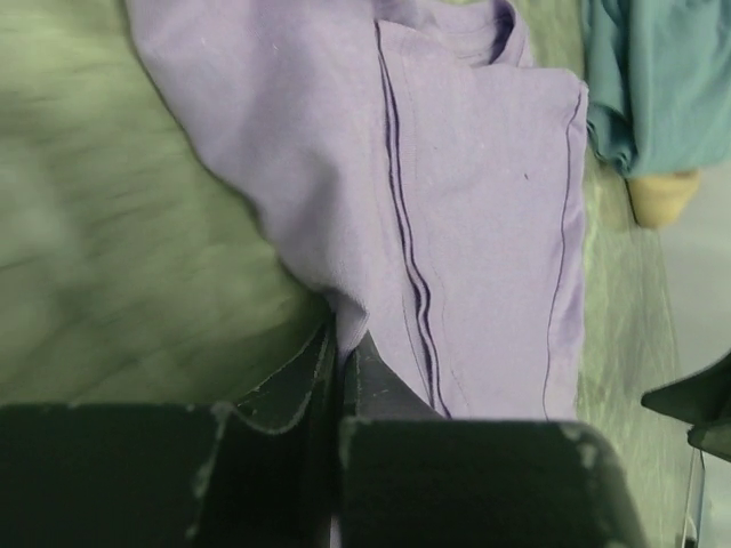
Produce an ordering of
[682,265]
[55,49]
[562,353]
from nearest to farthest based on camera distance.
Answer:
[55,49] → [562,353] → [682,265]

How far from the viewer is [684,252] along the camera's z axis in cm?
62.0

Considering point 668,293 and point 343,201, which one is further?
point 668,293

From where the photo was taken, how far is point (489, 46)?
0.773 feet

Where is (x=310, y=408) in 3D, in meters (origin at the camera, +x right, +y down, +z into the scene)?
(-0.009, 0.023, 0.077)

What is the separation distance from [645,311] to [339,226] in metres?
0.510

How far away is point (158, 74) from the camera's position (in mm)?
114

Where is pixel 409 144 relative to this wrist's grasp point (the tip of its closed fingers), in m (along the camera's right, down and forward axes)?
(0.025, -0.072, 0.034)

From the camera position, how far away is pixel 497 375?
0.225 meters

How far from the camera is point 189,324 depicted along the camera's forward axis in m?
0.118

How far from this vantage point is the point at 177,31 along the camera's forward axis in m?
0.114

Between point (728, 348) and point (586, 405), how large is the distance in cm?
46.4

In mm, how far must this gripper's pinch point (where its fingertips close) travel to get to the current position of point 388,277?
30

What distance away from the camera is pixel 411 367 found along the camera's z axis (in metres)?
0.177

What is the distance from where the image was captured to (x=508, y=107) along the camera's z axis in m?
0.239

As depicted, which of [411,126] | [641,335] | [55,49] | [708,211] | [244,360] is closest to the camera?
[55,49]

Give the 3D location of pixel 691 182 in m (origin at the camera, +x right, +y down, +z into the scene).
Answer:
(0.366, -0.106, 0.494)

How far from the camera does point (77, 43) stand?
0.336 feet

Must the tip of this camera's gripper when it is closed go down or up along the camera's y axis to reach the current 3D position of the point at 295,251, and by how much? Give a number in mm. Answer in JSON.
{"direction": "up", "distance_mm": 26}

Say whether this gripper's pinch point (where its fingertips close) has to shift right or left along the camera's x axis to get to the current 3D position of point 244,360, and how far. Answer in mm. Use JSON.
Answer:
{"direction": "left", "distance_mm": 29}

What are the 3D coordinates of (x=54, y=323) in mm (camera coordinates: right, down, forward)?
(-67, 10, 96)

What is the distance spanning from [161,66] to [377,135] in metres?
0.080

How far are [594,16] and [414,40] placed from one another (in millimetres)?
305

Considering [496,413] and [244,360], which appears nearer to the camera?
[244,360]

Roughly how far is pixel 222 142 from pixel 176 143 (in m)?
0.012

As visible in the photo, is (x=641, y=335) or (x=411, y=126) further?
(x=641, y=335)

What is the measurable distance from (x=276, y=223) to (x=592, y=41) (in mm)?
394
